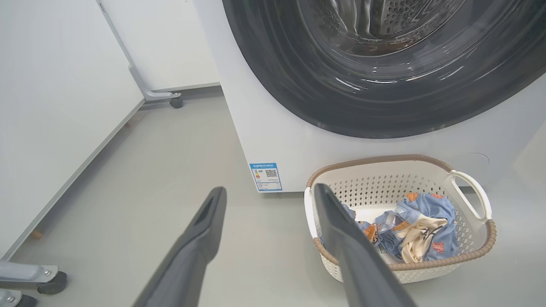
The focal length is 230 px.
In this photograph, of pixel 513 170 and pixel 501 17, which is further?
pixel 513 170

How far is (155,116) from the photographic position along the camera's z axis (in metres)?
1.10

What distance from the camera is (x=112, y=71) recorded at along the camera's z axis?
89.9cm

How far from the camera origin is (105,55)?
34.08 inches

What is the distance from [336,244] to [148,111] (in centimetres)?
129.3

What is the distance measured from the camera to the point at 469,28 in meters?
0.33

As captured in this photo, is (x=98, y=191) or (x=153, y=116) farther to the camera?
(x=153, y=116)

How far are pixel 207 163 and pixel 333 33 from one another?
1.881ft

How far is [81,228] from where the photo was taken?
0.65 metres

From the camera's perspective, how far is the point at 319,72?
1.188 feet

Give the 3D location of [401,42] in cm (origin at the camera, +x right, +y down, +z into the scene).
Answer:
(21.1, -18.2, 37.4)

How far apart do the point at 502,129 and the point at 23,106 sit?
112.3 centimetres

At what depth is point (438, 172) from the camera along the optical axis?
0.45 metres

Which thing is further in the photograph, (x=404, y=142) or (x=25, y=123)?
(x=25, y=123)

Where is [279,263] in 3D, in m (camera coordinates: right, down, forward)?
(0.013, 0.236, 0.497)

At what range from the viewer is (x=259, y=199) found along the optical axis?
62.7 cm

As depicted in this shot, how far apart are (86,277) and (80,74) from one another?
65.9 cm
